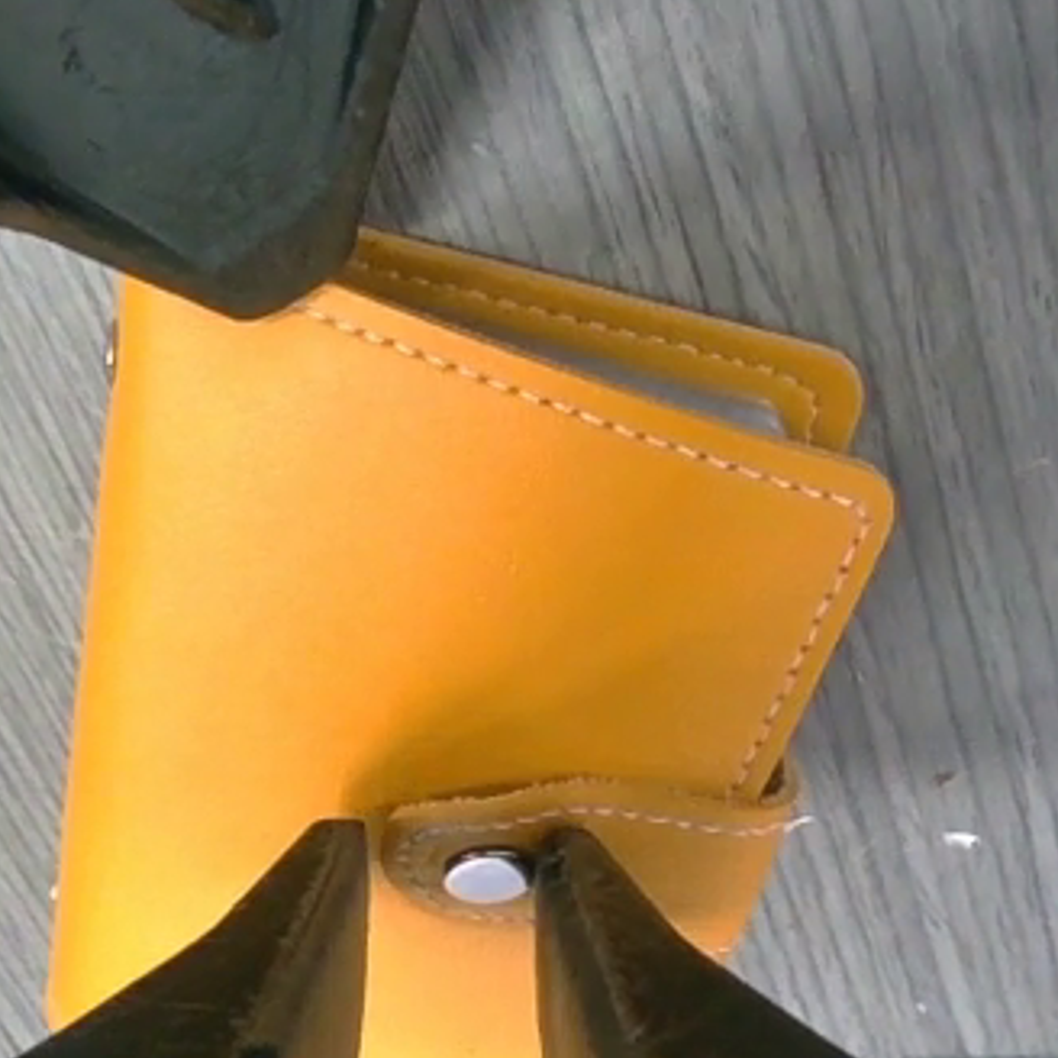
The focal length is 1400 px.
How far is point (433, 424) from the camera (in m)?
0.129
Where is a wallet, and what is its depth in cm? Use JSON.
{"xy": [491, 520], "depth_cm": 13.3}
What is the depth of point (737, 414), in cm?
13.5
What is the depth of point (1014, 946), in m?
0.170
